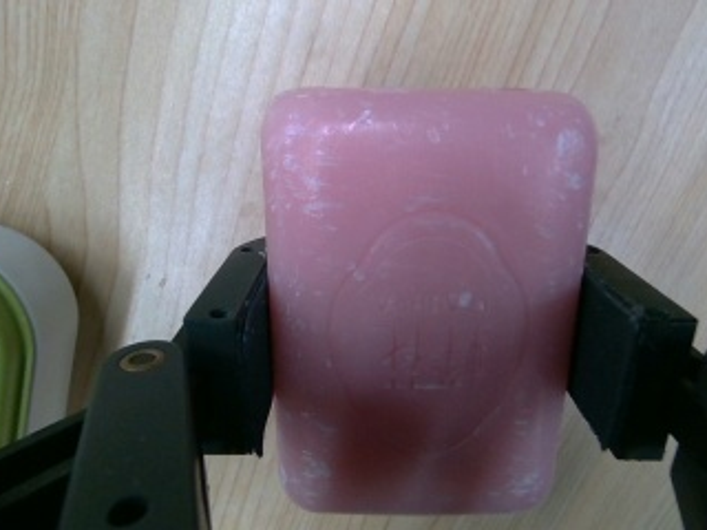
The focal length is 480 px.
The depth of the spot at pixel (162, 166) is 127 millimeters.
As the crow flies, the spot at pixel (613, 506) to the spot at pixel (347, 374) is 130 millimeters.
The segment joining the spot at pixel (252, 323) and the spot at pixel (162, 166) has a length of 72 millimeters.
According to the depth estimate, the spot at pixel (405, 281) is 72 millimeters from the camera.
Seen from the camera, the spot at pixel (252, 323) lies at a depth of 74 millimeters.
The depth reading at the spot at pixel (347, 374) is 77 millimeters.
